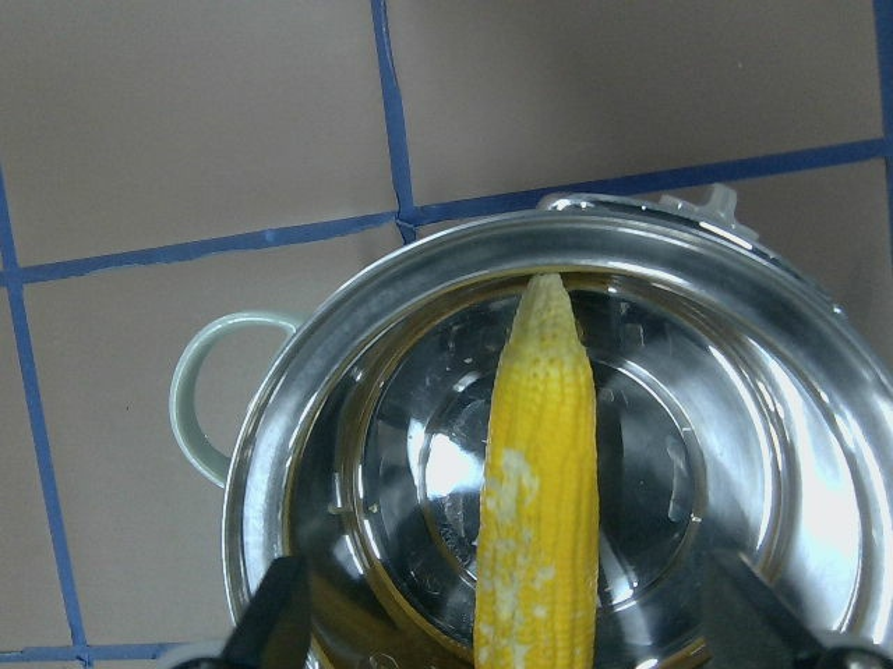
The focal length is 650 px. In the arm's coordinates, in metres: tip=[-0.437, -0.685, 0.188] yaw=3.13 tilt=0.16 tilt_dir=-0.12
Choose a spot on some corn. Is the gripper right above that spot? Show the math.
Corn: pixel (537, 540)
Spot straight below the gripper: (518, 473)
Offset right in the image ≈ 0.007 m
Offset up in the image ≈ -0.026 m
Image right, in the arm's axes = (cos(yaw), sin(yaw)) = (cos(3.13), sin(3.13)) = (-1.000, 0.012)
Image up, in the arm's axes = (-sin(yaw), cos(yaw)) = (-0.012, -1.000)
Move = offset right × image right + offset up × image up = 0.007 × (-1.000, 0.012) + (-0.026) × (-0.012, -1.000) = (-0.007, 0.026) m
Target = tip + move = (-0.437, -0.685) + (-0.007, 0.026) = (-0.444, -0.659) m
Distance to move = √((-0.007)² + 0.026²) = 0.027 m
Lined up (within 0.02 m)? 0.027 ≥ 0.02, so no
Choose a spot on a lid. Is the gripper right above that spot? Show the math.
Lid: pixel (745, 403)
Spot straight below the gripper: (518, 473)
Offset right in the image ≈ 0.092 m
Offset up in the image ≈ 0.019 m
Image right, in the arm's axes = (cos(yaw), sin(yaw)) = (cos(3.13), sin(3.13)) = (-1.000, 0.012)
Image up, in the arm's axes = (-sin(yaw), cos(yaw)) = (-0.012, -1.000)
Move = offset right × image right + offset up × image up = 0.092 × (-1.000, 0.012) + 0.019 × (-0.012, -1.000) = (-0.092, -0.018) m
Target = tip + move = (-0.437, -0.685) + (-0.092, -0.018) = (-0.529, -0.703) m
Distance to move = √((-0.092)² + (-0.018)²) = 0.094 m
Lined up (within 0.02 m)? 0.094 ≥ 0.02, so no
